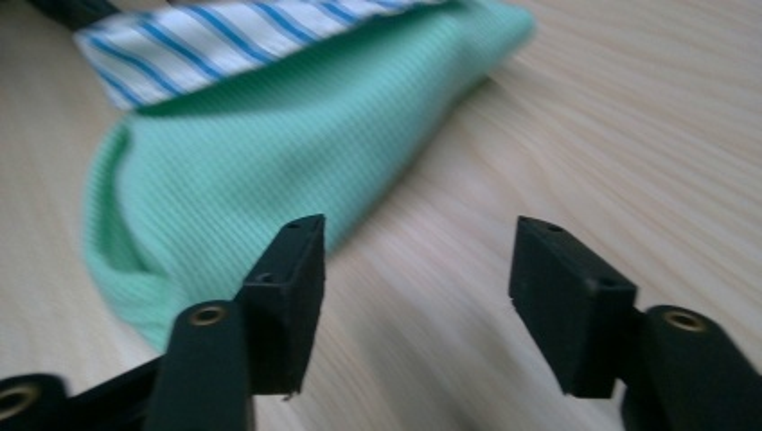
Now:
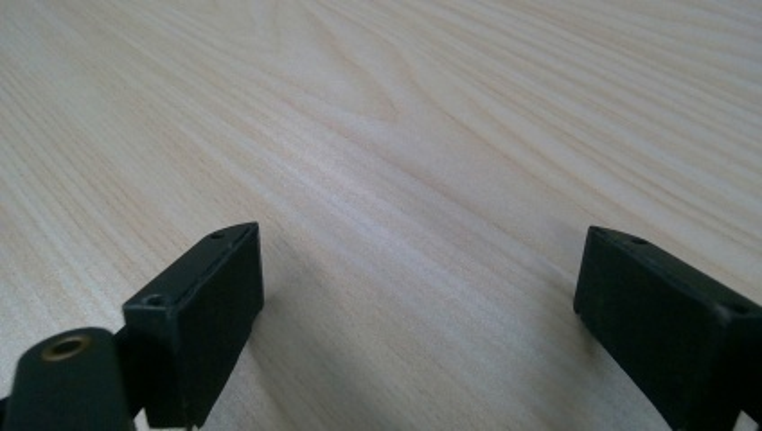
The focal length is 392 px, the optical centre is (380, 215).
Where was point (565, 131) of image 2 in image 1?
[705, 255]
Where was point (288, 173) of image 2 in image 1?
[428, 273]
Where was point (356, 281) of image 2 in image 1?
[496, 394]
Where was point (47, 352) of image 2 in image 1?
on the gripper
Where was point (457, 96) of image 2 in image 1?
[589, 205]
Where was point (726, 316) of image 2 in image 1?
on the gripper
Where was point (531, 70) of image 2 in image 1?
[665, 183]
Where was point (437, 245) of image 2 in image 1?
hidden
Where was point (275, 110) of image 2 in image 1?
[414, 205]
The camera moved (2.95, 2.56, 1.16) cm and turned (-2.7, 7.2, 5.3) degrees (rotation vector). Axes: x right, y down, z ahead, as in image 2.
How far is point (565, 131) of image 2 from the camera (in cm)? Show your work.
In image 1: (705, 255)
Lens distortion: small
With the camera's turn undone = (705, 255) rotated by (2.7, -7.2, -5.3) degrees = (630, 208)
Parallax in y = 208 - 131 = 77 px
Pixels from centre = 208 - 215 = -7 px
Depth = (focal length * move down - pixels from centre * move ahead) / parallax = (392 * 2.56 - (-7) * 1.16) / 77 = (1003.52 - (-8.12)) / 77 = 1011.64 / 77 = 13.1 cm
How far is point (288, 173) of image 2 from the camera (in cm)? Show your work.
In image 1: (428, 273)
Lens distortion: small
With the camera's turn undone = (428, 273) rotated by (2.7, -7.2, -5.3) degrees = (383, 252)
Parallax in x = 383 - 288 = 95 px
Pixels from centre = 383 - 380 = 3 px
Depth = (focal length * move right - pixels from centre * move ahead) / parallax = (392 * 2.95 - 3 * 1.16) / 95 = (1156.4 - 3.48) / 95 = 1152.92 / 95 = 12.1 cm
